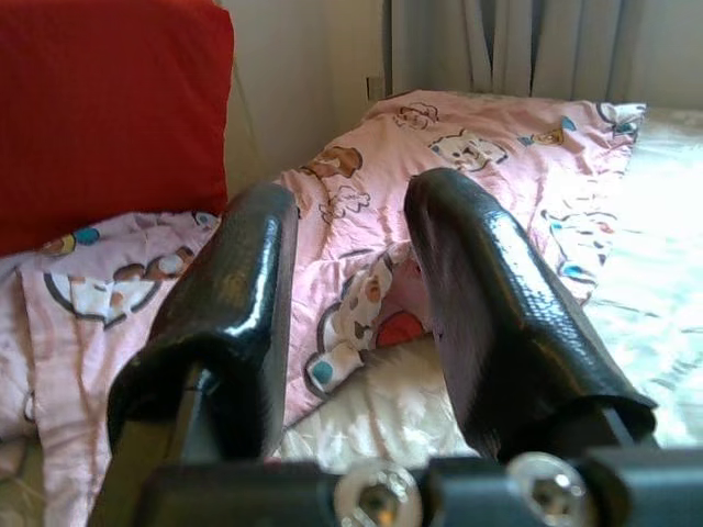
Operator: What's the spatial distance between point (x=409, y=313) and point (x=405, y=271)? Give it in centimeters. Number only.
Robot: 6
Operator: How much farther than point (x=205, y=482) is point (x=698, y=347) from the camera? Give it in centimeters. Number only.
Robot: 49
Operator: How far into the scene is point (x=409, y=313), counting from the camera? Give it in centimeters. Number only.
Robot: 58
